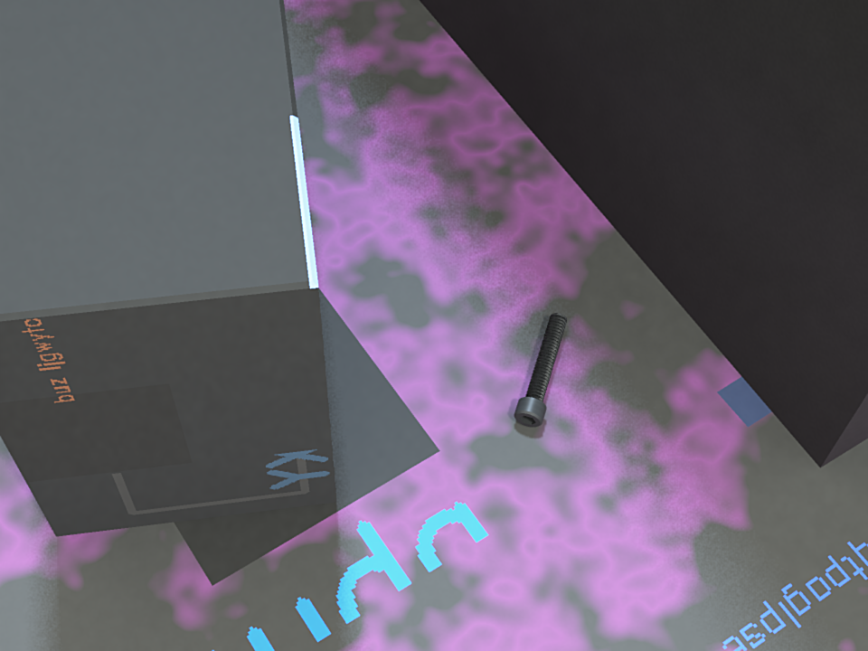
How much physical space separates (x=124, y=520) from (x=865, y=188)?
0.151 metres

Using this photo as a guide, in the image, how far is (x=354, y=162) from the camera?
311 millimetres

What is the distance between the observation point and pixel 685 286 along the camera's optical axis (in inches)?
11.23

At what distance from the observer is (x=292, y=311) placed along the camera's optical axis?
201 mm

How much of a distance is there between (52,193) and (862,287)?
139 mm

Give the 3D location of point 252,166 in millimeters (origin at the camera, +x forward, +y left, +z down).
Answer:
(207, 29, -25)

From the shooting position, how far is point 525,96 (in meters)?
0.311

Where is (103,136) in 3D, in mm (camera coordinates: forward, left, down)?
(210, 53, -31)

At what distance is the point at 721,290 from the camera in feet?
0.896

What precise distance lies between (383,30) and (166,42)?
0.395 ft

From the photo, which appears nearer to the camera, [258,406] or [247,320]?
[247,320]

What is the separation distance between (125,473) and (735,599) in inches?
4.73

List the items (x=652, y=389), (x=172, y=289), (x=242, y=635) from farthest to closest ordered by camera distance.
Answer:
(x=652, y=389) > (x=242, y=635) > (x=172, y=289)

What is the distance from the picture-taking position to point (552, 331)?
28.1 centimetres

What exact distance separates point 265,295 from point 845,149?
0.100m

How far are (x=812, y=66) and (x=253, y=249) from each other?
0.318 ft

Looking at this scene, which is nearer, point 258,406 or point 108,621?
point 258,406

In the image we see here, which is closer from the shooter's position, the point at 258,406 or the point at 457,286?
the point at 258,406

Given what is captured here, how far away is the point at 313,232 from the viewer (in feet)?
0.981

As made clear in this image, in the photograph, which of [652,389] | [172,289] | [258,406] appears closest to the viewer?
[172,289]

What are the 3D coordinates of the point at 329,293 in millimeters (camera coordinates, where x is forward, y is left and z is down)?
(290, 23, -7)

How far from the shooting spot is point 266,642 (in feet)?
0.812

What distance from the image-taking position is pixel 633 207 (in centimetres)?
29.0
